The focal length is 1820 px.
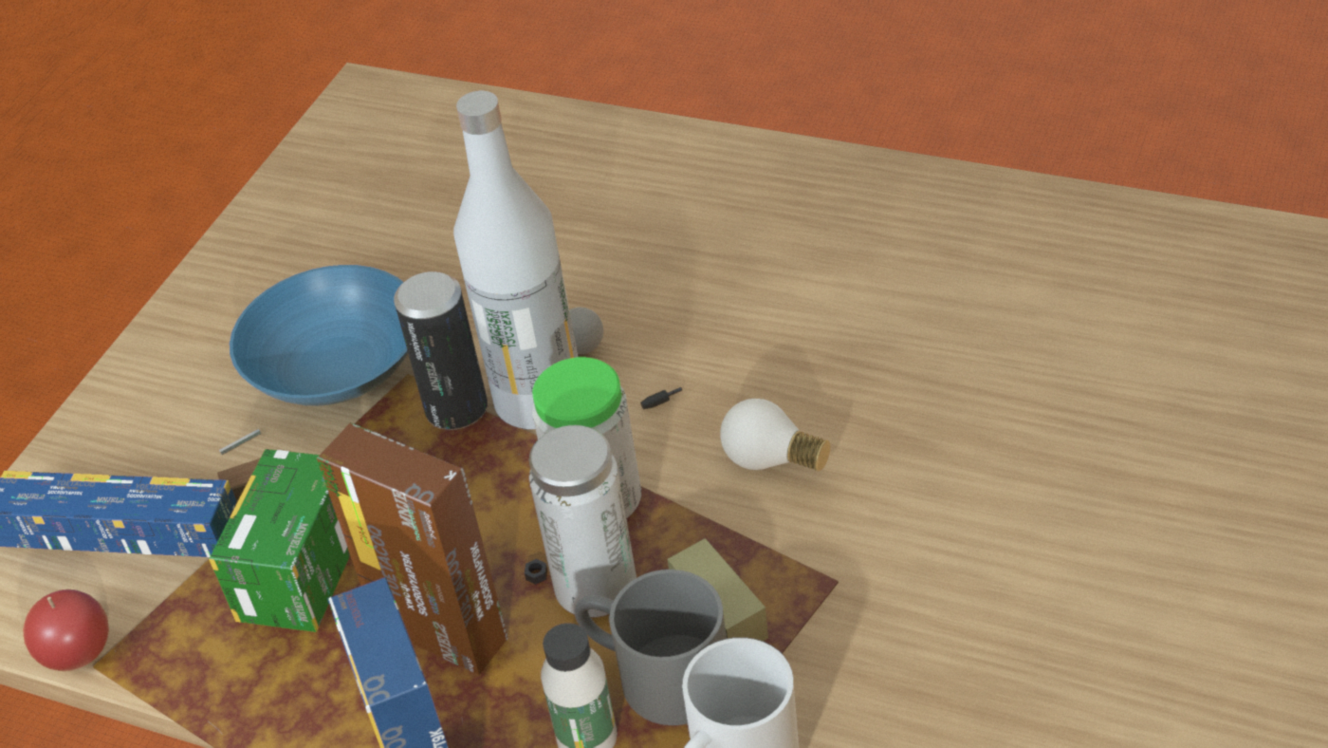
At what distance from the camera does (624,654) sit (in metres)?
1.235

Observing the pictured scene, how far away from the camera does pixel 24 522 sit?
142.6 cm

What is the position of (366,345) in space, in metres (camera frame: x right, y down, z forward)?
(-0.258, -0.024, 1.575)

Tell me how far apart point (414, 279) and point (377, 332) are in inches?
6.45

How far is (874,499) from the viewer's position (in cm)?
140.2

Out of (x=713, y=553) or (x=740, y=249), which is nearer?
(x=713, y=553)

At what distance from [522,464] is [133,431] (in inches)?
13.54

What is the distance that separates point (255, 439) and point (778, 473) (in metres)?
0.439

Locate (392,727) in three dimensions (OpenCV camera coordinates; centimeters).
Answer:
(-16.7, 21.6, 111.3)

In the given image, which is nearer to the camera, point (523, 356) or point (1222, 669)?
point (1222, 669)

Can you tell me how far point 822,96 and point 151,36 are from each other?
1341mm

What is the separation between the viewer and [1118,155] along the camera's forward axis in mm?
3004

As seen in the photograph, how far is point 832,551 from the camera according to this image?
137.0cm

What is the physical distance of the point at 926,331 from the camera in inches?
60.12

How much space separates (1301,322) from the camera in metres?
1.491

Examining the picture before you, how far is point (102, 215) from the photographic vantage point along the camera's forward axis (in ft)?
10.380

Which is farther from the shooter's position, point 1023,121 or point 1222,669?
point 1023,121
